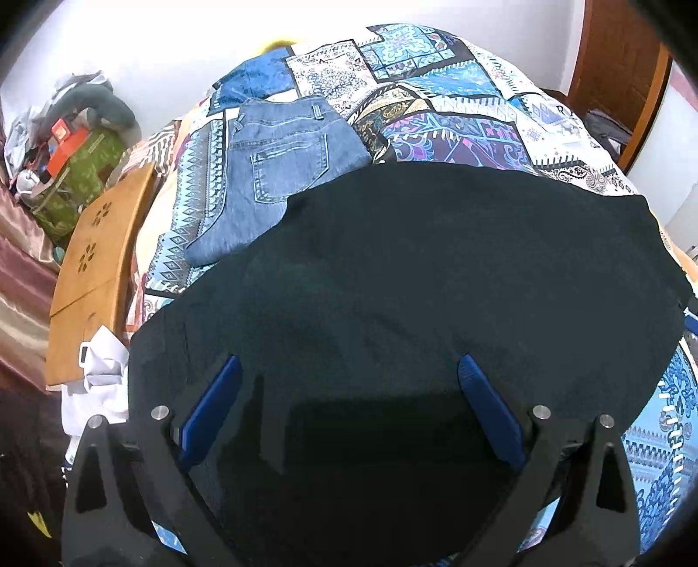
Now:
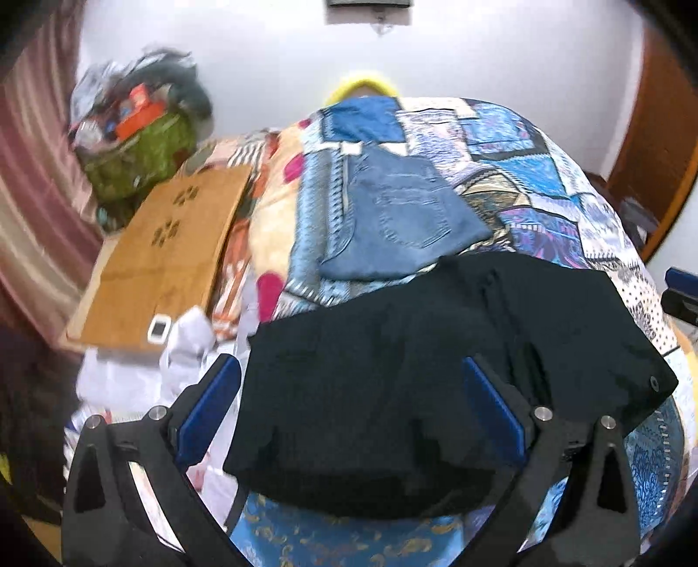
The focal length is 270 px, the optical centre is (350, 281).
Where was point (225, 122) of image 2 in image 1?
[150, 123]
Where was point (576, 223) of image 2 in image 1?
[512, 123]
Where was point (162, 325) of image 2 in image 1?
[85, 350]
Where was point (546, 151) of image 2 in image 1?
[472, 57]
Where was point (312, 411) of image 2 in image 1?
hidden
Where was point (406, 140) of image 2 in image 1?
[296, 84]
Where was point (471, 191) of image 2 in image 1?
[362, 116]
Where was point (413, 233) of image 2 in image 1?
[289, 184]
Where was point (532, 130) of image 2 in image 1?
[451, 39]
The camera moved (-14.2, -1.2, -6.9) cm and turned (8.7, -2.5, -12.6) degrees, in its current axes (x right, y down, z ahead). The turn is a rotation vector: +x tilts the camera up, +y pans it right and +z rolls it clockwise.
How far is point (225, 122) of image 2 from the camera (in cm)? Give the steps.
Same point in image 1: (150, 123)
Lens distortion: too large to triangulate
Estimated depth ≈ 124.1 cm
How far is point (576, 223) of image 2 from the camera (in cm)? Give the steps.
Same point in image 1: (512, 123)
Lens distortion: too large to triangulate
Estimated depth ≈ 34.9 cm
